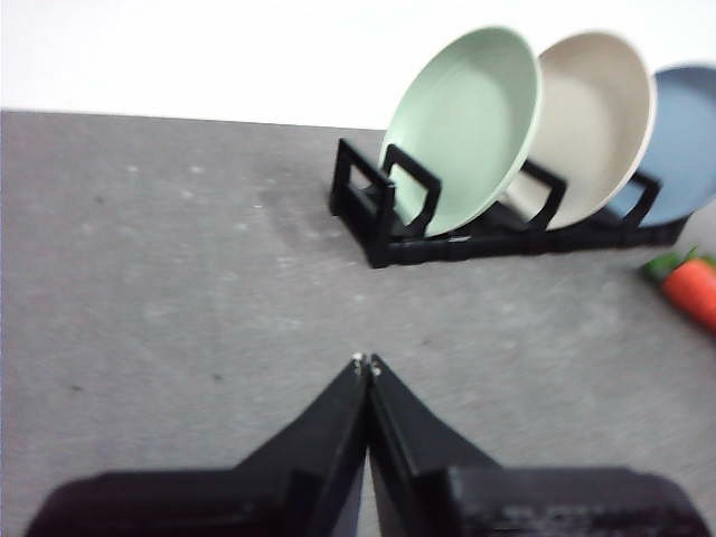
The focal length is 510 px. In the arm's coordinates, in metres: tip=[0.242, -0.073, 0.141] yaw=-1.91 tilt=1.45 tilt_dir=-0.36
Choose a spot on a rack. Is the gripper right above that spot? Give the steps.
Rack: at (498, 232)
Where the gripper would land: below the image
Error right in the image ≈ 0.159 m
Error up in the image ≈ 0.382 m
Image right, in the arm's axes = (cos(yaw), sin(yaw)) = (cos(-1.91), sin(-1.91)) = (-0.333, -0.943)
Image up, in the arm's axes = (-sin(yaw), cos(yaw)) = (0.943, -0.333)
Move = error right × image right + error up × image up = 0.159 × (-0.333, -0.943) + 0.382 × (0.943, -0.333) = (0.307, -0.277) m
New position = tip + move = (0.242, -0.073) + (0.307, -0.277) = (0.549, -0.350) m
Distance to move = √(0.307² + (-0.277)²) = 0.413 m
Lined up (within 0.02 m)? 0.413 ≥ 0.02, so no
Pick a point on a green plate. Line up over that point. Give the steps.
Green plate: at (465, 116)
Where the gripper would land: below the image
Error right in the image ≈ 0.098 m
Error up in the image ≈ 0.402 m
Image right, in the arm's axes = (cos(yaw), sin(yaw)) = (cos(-1.91), sin(-1.91)) = (-0.333, -0.943)
Image up, in the arm's axes = (-sin(yaw), cos(yaw)) = (0.943, -0.333)
Move = error right × image right + error up × image up = 0.098 × (-0.333, -0.943) + 0.402 × (0.943, -0.333) = (0.346, -0.226) m
New position = tip + move = (0.242, -0.073) + (0.346, -0.226) = (0.588, -0.299) m
Distance to move = √(0.346² + (-0.226)²) = 0.413 m
Lined up before the move (within 0.02 m)? 0.413 ≥ 0.02, so no
